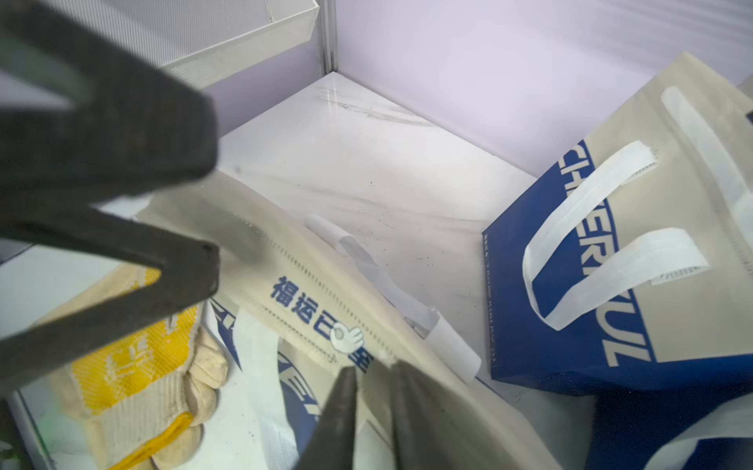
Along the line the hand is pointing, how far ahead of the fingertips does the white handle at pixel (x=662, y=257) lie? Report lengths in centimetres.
7.1
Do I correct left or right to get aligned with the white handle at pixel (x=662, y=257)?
right
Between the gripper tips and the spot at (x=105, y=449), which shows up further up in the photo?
the gripper tips
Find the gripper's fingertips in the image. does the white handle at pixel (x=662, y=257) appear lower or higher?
higher
